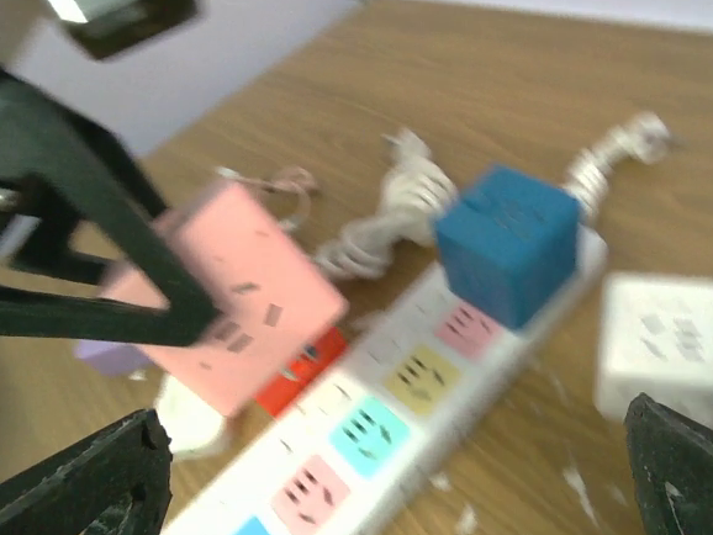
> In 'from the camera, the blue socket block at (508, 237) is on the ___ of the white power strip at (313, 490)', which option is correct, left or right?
Right
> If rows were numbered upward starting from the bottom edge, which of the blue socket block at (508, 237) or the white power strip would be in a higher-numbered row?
The blue socket block
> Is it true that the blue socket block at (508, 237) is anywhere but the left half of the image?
Yes
